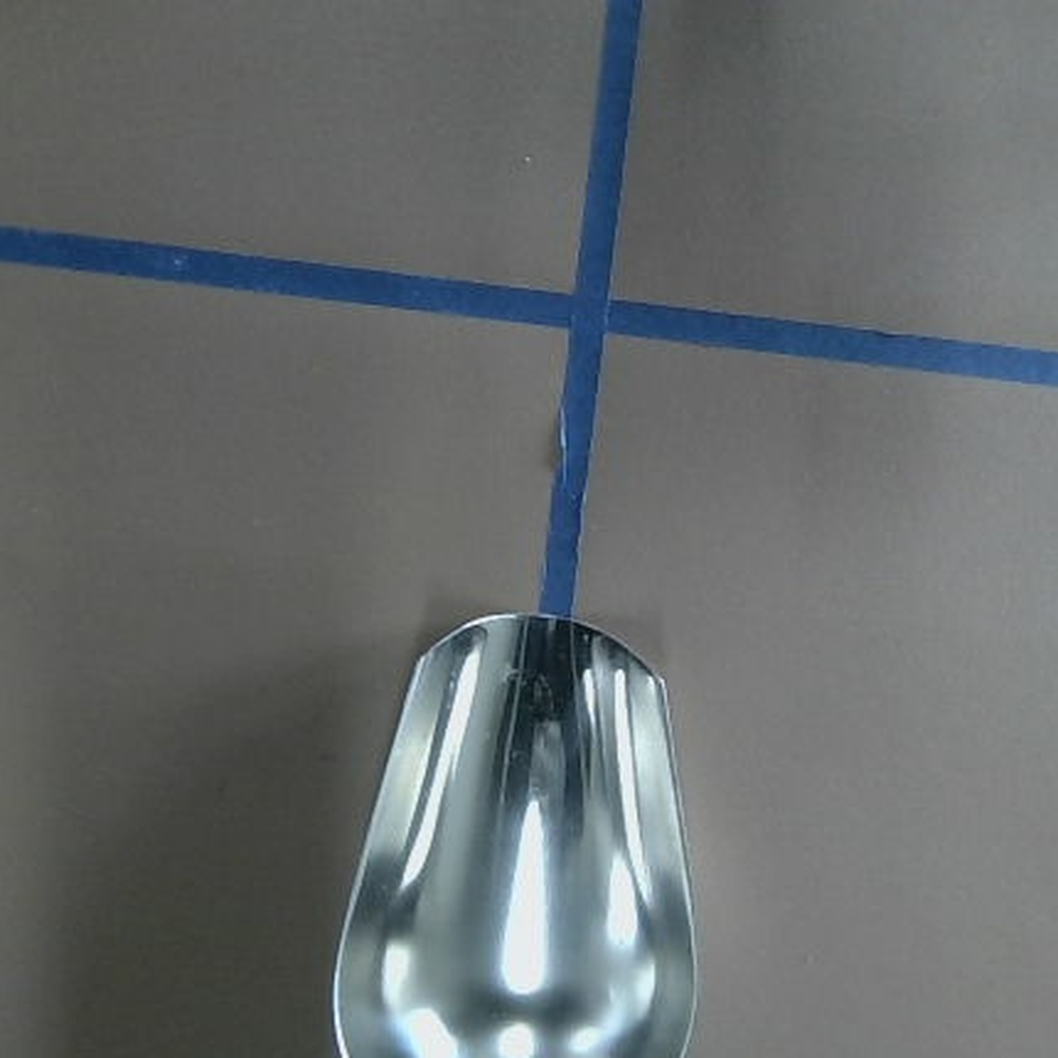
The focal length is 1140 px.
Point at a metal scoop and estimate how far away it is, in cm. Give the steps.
Pixel: (515, 990)
Opposite edges: (353, 896), (687, 896)
Size in the image = 687 - 353 = 334 px
Actual size: about 9.4 cm
Distance from the camera = focal length * actual size / size in the image = 1140 * 9.4 / 334 = 32.1 cm
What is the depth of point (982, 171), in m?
0.338
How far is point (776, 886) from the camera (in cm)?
35.0
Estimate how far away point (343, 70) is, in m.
0.326
